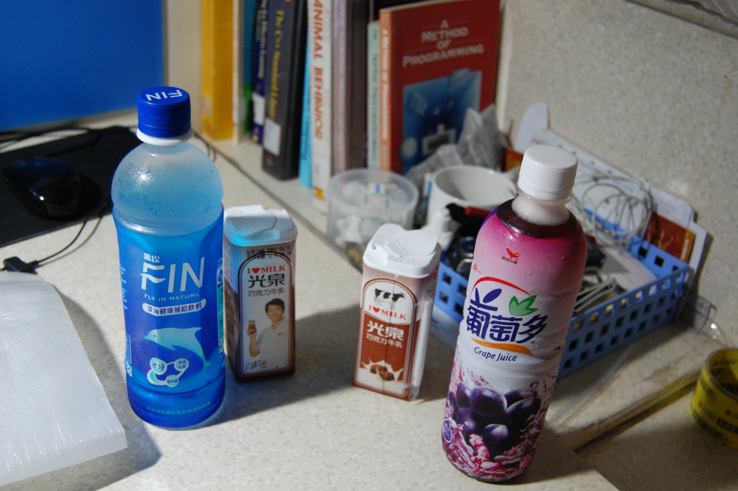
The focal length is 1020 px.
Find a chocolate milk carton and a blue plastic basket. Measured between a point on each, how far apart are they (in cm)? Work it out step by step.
Chocolate milk carton: pixel (396, 309), depth: about 68.6 cm
Blue plastic basket: pixel (605, 315), depth: about 77.0 cm
Offset across the image: about 16.0 cm
Depth offset = 77.0 - 68.6 = 8.4 cm
Distance = sqrt(offset across the image^2 + depth offset^2) = sqrt(16.0^2 + 8.4^2) = 18.1 cm
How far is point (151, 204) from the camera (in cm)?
61.6
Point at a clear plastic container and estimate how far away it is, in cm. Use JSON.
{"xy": [367, 207], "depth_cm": 86.3}
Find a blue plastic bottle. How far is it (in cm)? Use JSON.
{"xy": [170, 267], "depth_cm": 62.2}
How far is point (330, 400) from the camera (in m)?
0.72
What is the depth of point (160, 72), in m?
1.03
